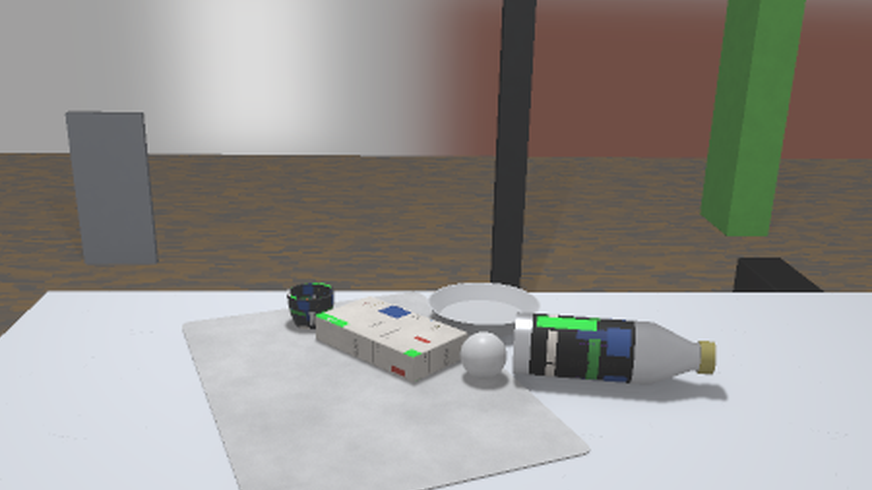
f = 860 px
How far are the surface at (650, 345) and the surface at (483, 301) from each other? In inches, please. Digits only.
9.7

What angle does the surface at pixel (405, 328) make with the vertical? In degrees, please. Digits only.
90

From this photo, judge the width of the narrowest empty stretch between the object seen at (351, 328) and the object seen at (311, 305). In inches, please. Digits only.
0.5

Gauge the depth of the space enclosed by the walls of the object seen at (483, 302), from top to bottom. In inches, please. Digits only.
0.6

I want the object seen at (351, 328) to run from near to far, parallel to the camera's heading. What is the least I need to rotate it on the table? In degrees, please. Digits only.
48

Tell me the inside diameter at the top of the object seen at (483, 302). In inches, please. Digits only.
4.6

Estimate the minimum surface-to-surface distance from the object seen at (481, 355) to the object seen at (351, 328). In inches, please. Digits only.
0.6

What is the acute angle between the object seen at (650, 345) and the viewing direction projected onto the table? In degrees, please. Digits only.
82

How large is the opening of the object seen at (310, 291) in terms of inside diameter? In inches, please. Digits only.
1.8

